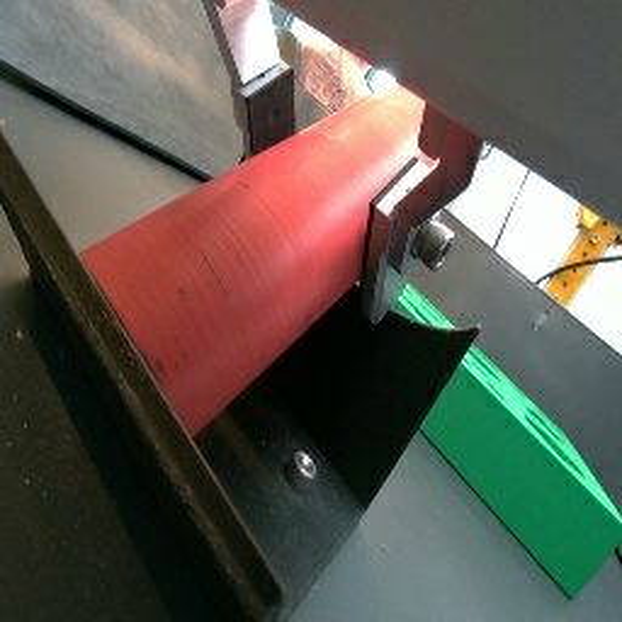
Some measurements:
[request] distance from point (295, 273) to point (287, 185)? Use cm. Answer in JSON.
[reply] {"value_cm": 2.0}
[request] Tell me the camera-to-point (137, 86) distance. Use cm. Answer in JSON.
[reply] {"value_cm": 32.6}
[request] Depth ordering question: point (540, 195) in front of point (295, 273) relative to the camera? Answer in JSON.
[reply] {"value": false}
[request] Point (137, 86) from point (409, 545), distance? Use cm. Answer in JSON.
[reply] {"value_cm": 33.5}
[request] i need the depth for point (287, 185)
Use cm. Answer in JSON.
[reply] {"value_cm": 10.8}
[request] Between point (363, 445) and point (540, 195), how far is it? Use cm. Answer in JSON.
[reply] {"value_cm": 122.7}
